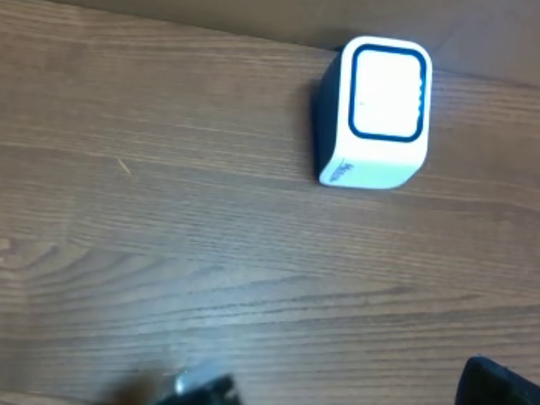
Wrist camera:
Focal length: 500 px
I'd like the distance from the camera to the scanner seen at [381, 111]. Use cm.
46.7 centimetres
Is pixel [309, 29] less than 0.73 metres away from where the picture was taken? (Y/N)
Y
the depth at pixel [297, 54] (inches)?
21.8 inches
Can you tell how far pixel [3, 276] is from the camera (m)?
0.385 metres
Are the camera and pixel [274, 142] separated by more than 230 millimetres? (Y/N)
Y
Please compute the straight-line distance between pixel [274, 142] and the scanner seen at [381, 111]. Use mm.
105 millimetres
